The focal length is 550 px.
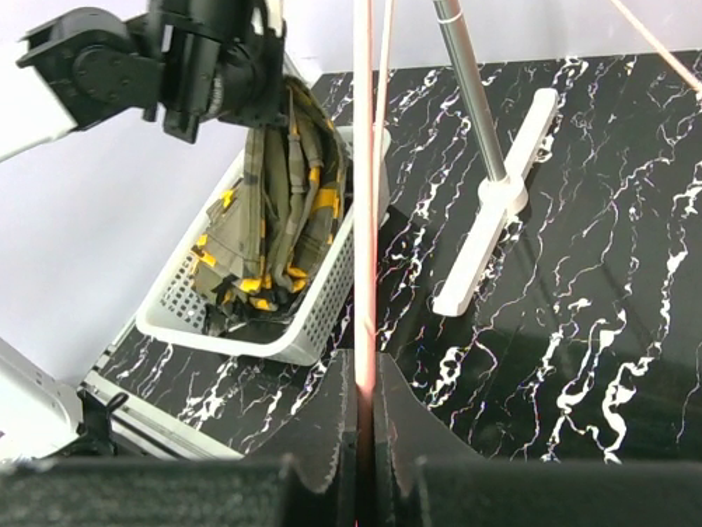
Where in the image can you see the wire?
[367, 159]

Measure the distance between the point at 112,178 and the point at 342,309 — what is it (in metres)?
0.48

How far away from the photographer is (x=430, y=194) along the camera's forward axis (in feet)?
2.50

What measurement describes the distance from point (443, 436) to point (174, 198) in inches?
38.94

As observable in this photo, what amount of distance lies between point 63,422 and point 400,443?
56.3 centimetres

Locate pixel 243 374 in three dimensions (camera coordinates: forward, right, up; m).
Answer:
(0.710, -0.139, -0.144)

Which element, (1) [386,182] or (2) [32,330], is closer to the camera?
(1) [386,182]

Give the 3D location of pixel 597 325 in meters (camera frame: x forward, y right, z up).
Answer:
(0.535, 0.247, -0.062)

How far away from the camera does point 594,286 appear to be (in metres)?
0.56

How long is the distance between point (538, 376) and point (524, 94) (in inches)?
18.01

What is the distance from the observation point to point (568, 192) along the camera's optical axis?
656mm

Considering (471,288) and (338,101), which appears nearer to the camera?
(471,288)

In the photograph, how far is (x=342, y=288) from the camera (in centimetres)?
66.2

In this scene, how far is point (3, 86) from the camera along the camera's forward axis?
375mm

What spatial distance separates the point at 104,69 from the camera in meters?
0.39

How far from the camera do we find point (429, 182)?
778 millimetres

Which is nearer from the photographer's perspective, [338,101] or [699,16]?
[699,16]

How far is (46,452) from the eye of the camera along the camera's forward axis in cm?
55.0
